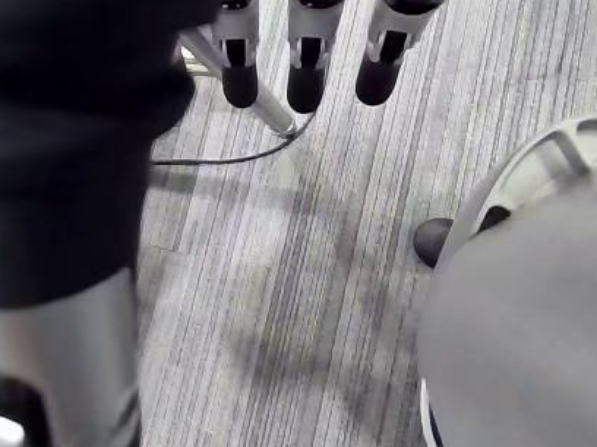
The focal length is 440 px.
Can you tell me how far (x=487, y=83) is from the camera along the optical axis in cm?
60.2

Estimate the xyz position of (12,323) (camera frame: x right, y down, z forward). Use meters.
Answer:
(-0.047, 0.017, 0.069)

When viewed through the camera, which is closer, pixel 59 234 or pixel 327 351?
pixel 59 234

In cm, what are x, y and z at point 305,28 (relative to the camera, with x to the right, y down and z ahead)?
(0.2, -6.9, 15.3)

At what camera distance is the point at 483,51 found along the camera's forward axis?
0.608 meters

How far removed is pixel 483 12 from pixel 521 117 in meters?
0.157

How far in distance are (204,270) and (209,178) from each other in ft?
0.452

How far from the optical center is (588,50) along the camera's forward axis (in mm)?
588

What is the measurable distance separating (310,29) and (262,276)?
490 mm

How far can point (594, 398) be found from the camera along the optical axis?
0.165 meters

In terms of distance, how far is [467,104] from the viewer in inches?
23.74

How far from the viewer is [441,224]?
0.582 m

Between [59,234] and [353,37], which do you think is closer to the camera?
[59,234]

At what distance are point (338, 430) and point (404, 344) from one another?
5.26 inches

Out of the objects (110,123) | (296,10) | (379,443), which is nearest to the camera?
(110,123)

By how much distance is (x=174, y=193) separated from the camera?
663mm

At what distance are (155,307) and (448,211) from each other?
0.424 meters

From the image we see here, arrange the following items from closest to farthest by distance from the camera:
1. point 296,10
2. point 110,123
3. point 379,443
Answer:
point 110,123
point 296,10
point 379,443

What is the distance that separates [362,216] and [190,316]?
0.278m

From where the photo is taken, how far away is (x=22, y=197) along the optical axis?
2.31 inches

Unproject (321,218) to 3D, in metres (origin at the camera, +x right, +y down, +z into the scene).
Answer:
(0.030, -0.008, 0.616)

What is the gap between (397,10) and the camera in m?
0.118
